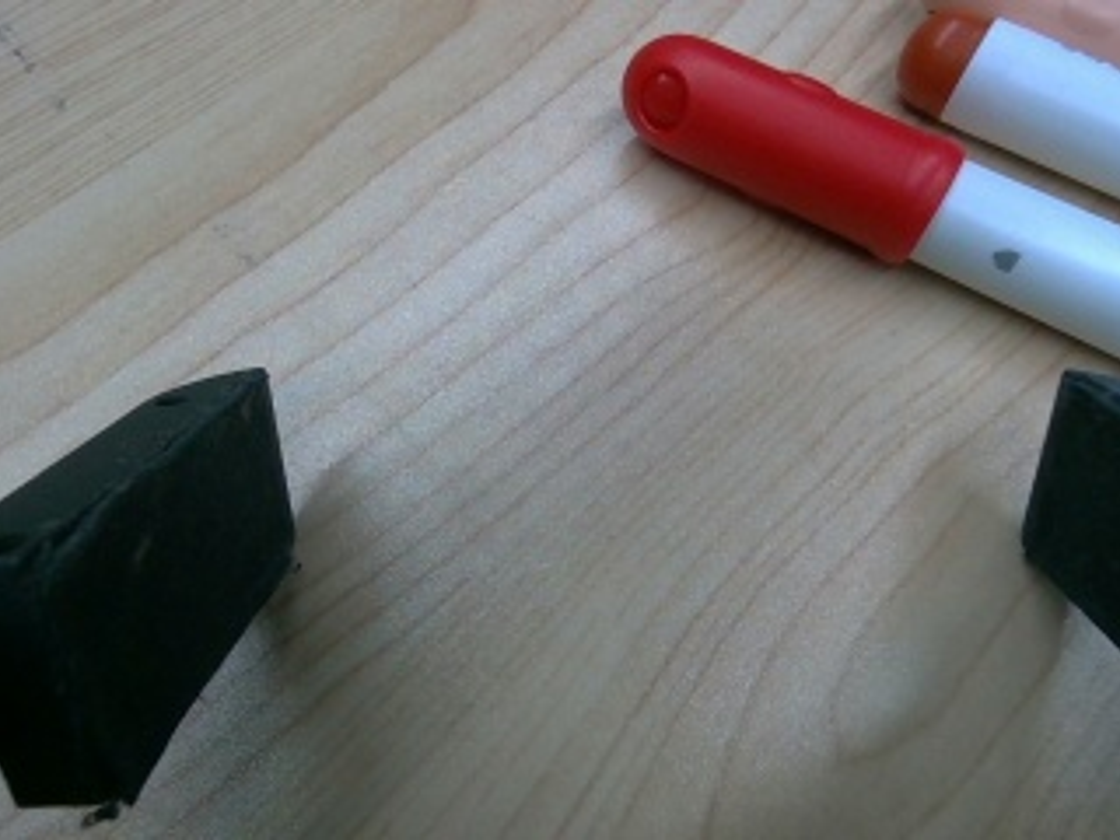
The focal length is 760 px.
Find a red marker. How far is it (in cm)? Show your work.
Position in the image: (754, 124)
Edge pixels: (973, 287), (1019, 185)
Size in the image = sqrt((1019 - 973)^2 + (287 - 185)^2) = 112 px
True size: about 1.4 cm
Distance = focal length * true size / size in the image = 760 * 1.4 / 112 = 9.5 cm
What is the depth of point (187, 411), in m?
0.070
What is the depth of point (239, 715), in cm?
8.8
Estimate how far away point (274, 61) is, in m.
0.124
